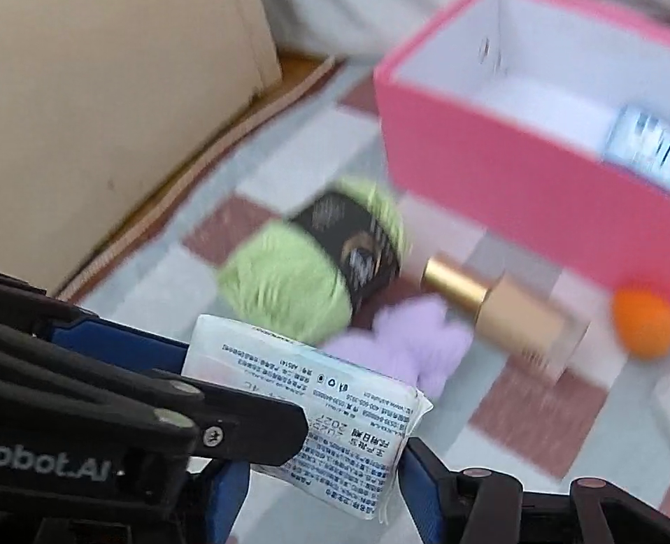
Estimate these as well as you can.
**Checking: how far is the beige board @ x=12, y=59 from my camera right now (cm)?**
28.8 centimeters

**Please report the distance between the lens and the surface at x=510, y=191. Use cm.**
32.6 centimeters

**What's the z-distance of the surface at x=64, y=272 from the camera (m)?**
0.398 meters

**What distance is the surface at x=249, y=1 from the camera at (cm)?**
44.4 centimeters

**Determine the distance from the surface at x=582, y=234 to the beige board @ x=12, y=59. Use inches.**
15.7 inches

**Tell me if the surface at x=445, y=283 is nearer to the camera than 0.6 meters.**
Yes

